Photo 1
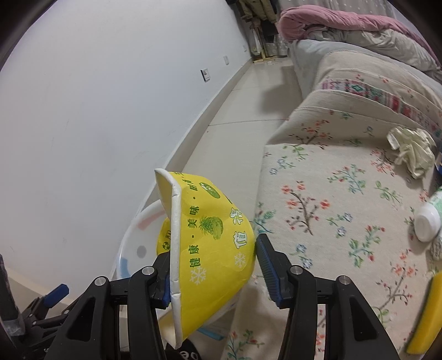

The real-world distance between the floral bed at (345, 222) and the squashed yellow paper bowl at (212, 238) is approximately 13.2 centimeters.
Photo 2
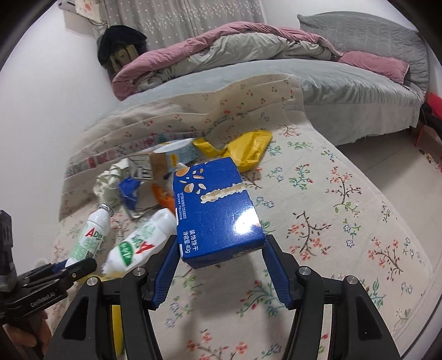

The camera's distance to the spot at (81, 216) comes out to 26.7 centimeters.
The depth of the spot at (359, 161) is 61.7 centimeters.
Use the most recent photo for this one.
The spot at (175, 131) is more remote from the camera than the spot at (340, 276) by 16.6 centimeters.
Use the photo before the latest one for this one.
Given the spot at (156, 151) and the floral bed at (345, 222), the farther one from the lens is the spot at (156, 151).
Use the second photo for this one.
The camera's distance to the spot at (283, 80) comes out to 27.4 centimeters.
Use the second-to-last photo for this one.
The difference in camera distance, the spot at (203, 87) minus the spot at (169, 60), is 28.7 centimeters.
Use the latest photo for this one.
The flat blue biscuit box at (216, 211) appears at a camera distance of 12.3 centimeters.
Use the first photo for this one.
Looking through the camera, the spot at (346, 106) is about 15.1 centimeters away.
